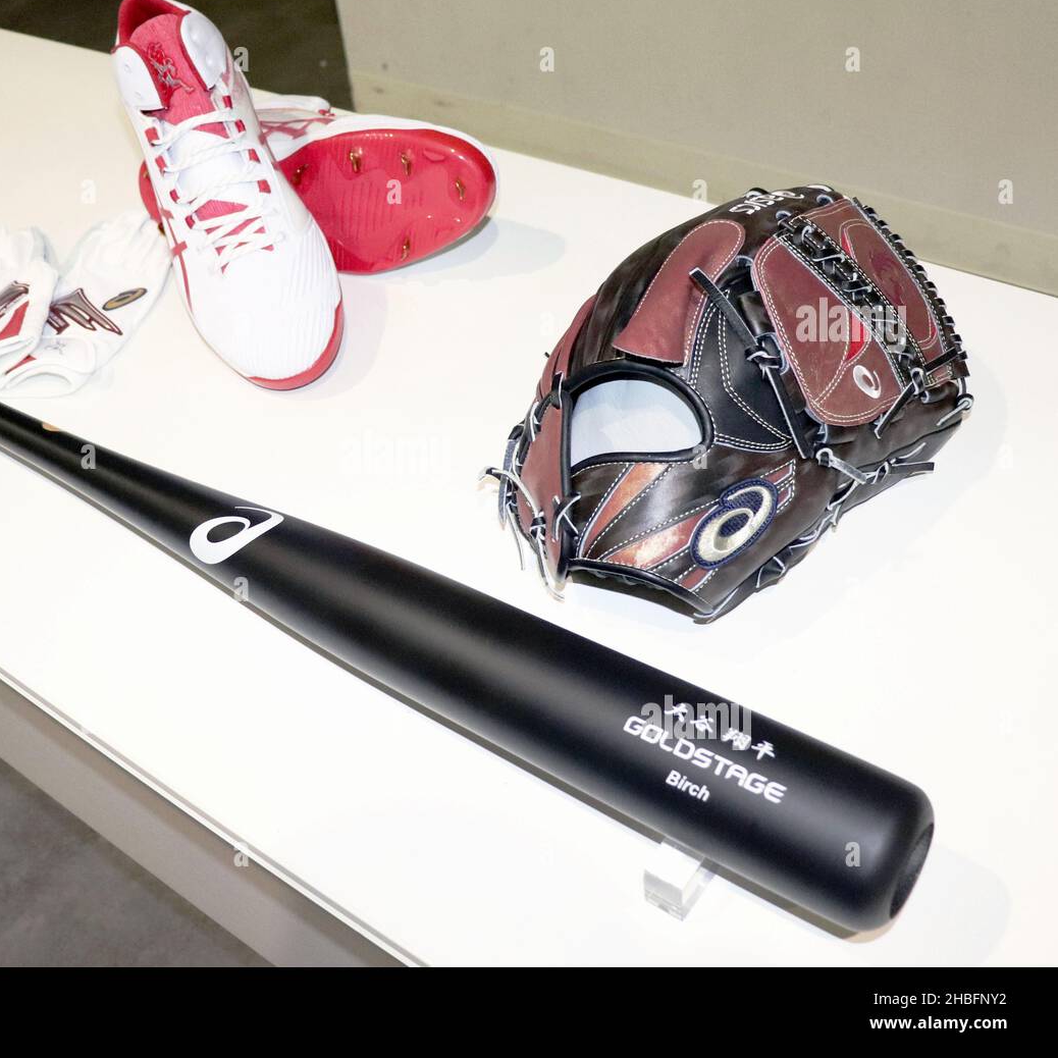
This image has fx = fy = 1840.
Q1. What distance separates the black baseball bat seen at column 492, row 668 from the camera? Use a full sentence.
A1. The black baseball bat seen at column 492, row 668 has a depth from the camera of 1062 mm.

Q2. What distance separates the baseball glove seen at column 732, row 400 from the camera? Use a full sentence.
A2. The baseball glove seen at column 732, row 400 has a depth from the camera of 1097 mm.

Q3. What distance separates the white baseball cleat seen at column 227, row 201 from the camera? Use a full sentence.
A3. The white baseball cleat seen at column 227, row 201 has a depth from the camera of 1321 mm.

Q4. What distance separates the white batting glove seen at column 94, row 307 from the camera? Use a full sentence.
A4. The white batting glove seen at column 94, row 307 has a depth from the camera of 1419 mm.

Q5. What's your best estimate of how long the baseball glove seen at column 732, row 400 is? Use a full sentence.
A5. Taking its longest dimension, the baseball glove seen at column 732, row 400 measures about 290 mm.

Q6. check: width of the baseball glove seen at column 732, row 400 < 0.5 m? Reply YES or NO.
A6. YES

